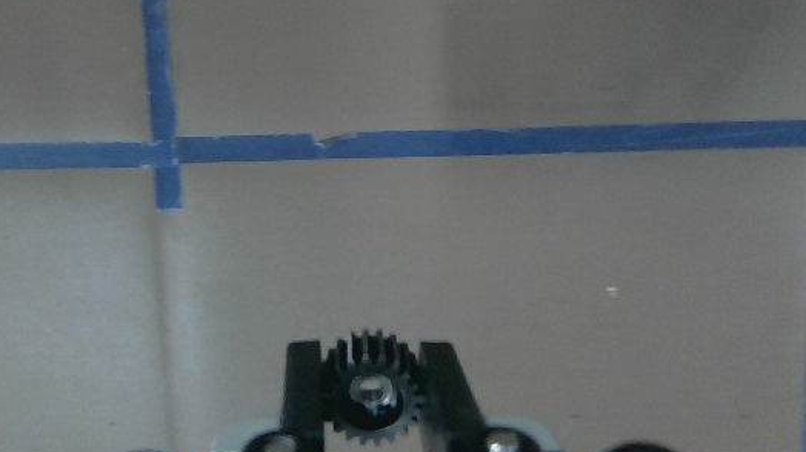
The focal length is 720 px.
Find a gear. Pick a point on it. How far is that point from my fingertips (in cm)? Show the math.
Where the fingertips would meet: at (369, 386), depth: about 16.0 cm
Gear: at (373, 398), depth: about 13.8 cm
Forward = object depth - fingertip depth = 13.8 - 16.0 = -2.2 cm
Right of the fingertips: about -0.1 cm
Down from the fingertips: about -0.5 cm
Total distance = sqrt(forward^2 + right^2 + down^2) = sqrt((-2.2)^2 + (-0.1)^2 + (-0.5)^2) = 2.3 cm
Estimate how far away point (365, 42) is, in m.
0.258
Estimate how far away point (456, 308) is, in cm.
27.3
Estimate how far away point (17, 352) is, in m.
0.279
